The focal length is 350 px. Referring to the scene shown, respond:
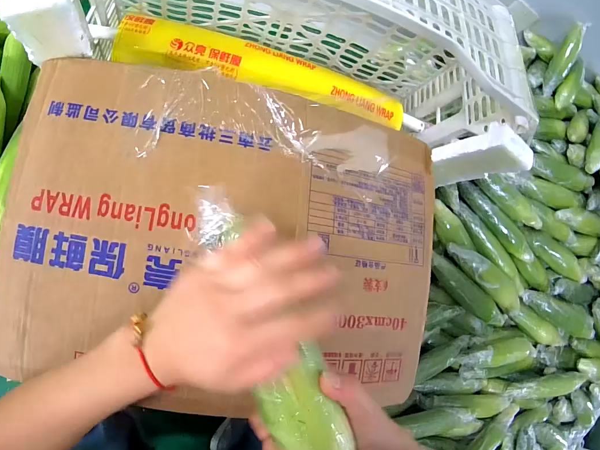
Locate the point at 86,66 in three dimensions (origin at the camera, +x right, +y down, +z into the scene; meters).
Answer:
(-0.214, -0.169, 0.291)

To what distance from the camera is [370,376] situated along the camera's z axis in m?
0.375

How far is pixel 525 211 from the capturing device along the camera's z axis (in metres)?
0.686

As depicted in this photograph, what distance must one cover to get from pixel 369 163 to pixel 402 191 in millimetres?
61

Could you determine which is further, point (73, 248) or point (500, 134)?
point (500, 134)

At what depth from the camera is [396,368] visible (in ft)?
1.287

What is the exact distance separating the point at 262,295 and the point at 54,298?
201mm

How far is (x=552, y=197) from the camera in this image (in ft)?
2.373

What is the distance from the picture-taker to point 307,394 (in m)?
0.218

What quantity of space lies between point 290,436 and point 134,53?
450 millimetres

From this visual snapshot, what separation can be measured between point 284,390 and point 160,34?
42.7 cm

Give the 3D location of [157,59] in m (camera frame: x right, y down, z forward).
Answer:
(-0.172, -0.212, 0.387)

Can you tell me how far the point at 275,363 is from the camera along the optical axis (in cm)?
20.2

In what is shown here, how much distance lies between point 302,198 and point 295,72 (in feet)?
0.629

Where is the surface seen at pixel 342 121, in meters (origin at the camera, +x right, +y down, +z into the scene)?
(0.054, -0.120, 0.403)

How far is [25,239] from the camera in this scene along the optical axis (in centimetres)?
24.8

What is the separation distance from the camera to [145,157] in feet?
1.012

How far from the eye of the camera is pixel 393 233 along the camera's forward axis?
0.413 meters

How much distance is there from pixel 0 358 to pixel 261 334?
255 millimetres
